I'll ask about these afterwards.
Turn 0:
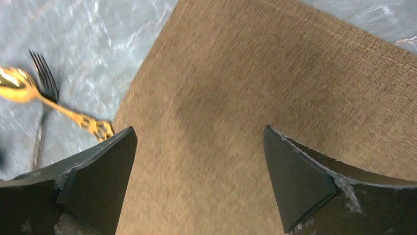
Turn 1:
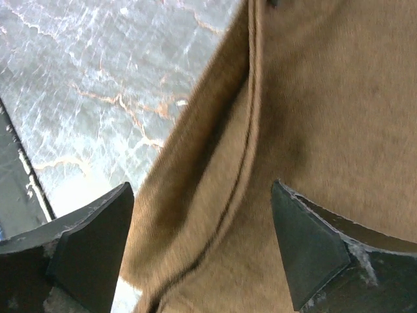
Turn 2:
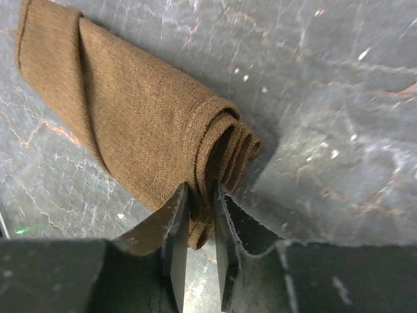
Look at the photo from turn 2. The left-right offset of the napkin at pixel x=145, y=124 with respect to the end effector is 3.5cm to the left.
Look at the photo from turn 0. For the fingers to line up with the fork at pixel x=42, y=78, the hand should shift 16.3cm to the left.
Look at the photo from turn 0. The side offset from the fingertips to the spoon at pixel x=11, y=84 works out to 19.4cm to the left.
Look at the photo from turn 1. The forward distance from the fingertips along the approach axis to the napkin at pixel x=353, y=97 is 4.5cm.
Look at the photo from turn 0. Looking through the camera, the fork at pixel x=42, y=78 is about 23.9cm away.
